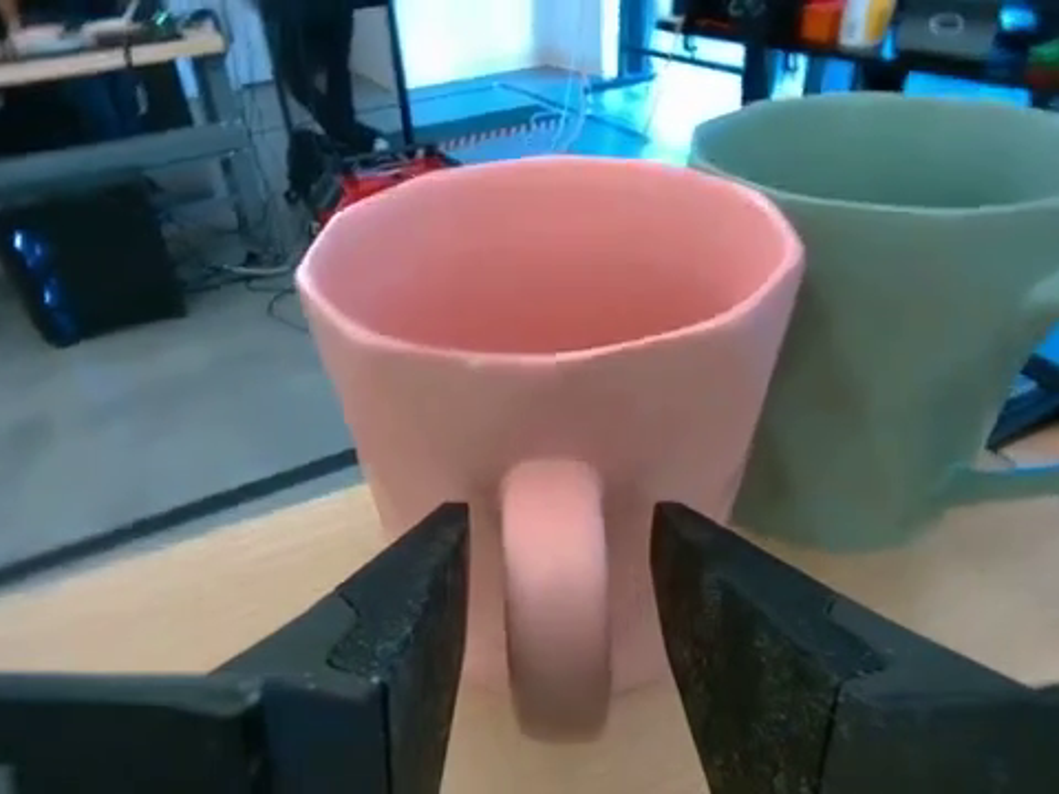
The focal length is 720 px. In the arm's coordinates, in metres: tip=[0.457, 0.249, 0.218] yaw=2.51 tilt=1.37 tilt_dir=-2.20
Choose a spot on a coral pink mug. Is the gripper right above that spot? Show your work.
Coral pink mug: at (541, 365)
Spot straight below the gripper: (558, 529)
Offset right in the picture ≈ -0.003 m
Offset up in the picture ≈ -0.001 m
Picture right, in the arm's axes = (cos(yaw), sin(yaw)) = (cos(2.51), sin(2.51)) = (-0.807, 0.590)
Picture up, in the arm's axes = (-sin(yaw), cos(yaw)) = (-0.590, -0.807)
Move = offset right × picture right + offset up × picture up = -0.003 × (-0.807, 0.590) + (-0.001) × (-0.590, -0.807) = (0.003, -0.001) m
New position = tip + move = (0.457, 0.249) + (0.003, -0.001) = (0.460, 0.248) m
Length of the move = √(0.003² + (-0.001)²) = 0.003 m
Lined up (within 0.02 m)? 0.003 < 0.02, so yes
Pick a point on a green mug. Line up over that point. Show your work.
Green mug: at (916, 298)
Spot straight below the gripper: (558, 529)
Offset right in the picture ≈ 0.071 m
Offset up in the picture ≈ 0.042 m
Picture right, in the arm's axes = (cos(yaw), sin(yaw)) = (cos(2.51), sin(2.51)) = (-0.807, 0.590)
Picture up, in the arm's axes = (-sin(yaw), cos(yaw)) = (-0.590, -0.807)
Move = offset right × picture right + offset up × picture up = 0.071 × (-0.807, 0.590) + 0.042 × (-0.590, -0.807) = (-0.082, 0.008) m
New position = tip + move = (0.457, 0.249) + (-0.082, 0.008) = (0.375, 0.257) m
Length of the move = √((-0.082)² + 0.008²) = 0.082 m
Already lined up (within 0.02 m)? 0.082 ≥ 0.02, so no
